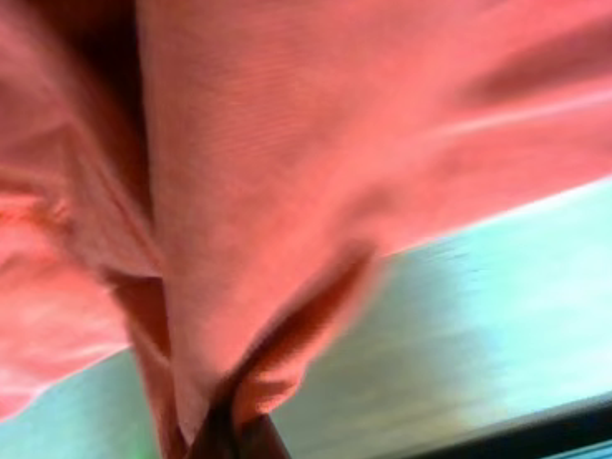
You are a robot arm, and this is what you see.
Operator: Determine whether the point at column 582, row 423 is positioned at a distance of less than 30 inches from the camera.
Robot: yes
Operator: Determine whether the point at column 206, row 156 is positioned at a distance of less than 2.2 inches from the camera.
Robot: no
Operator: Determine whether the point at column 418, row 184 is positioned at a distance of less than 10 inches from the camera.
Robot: yes
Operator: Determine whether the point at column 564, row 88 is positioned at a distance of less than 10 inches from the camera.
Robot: yes
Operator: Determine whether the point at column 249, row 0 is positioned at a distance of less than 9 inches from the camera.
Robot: yes
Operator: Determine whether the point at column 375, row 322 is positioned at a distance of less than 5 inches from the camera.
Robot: no
